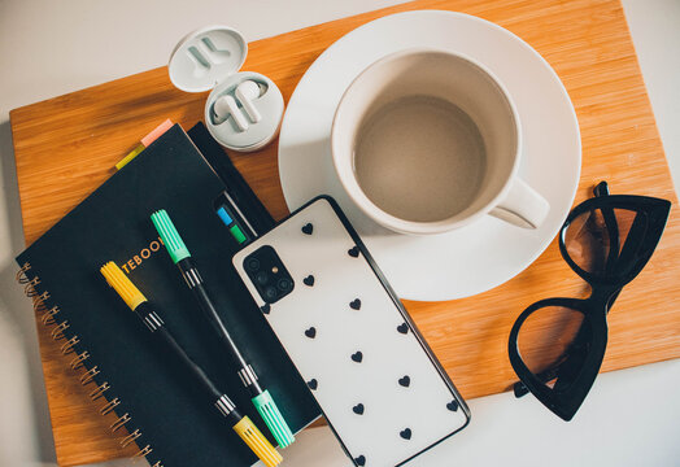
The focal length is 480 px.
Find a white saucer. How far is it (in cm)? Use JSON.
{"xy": [471, 241], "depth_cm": 27.3}
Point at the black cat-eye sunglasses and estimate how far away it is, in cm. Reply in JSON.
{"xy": [572, 322], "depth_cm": 30.7}
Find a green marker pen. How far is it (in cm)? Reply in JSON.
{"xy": [221, 330], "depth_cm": 30.2}
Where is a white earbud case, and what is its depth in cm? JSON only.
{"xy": [223, 78], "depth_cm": 30.1}
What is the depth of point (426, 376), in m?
0.29
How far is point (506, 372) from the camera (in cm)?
31.5
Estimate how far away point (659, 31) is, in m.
0.43
